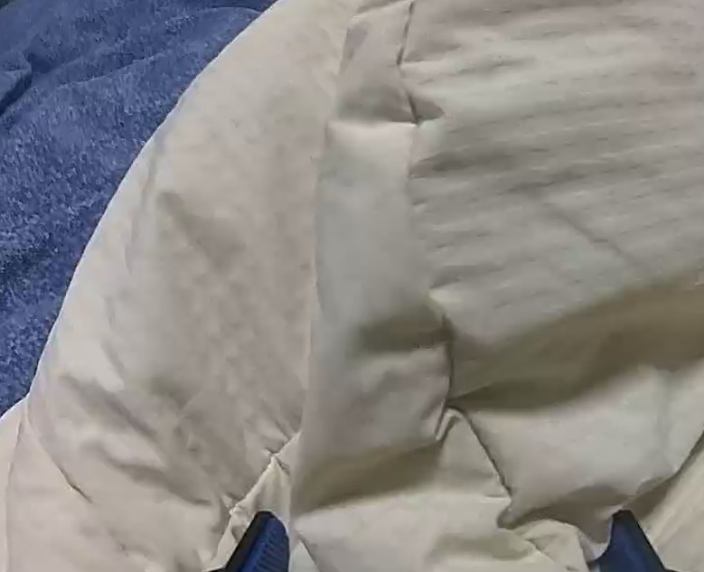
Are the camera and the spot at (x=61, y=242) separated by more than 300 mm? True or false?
false
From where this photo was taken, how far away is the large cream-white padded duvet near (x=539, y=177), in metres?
0.094 m
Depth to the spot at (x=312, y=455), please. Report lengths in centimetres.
9.7 cm
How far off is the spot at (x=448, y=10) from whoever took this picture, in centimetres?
10.2 cm
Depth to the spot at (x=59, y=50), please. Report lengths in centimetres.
42.0 cm
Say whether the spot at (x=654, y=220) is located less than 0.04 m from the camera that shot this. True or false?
false
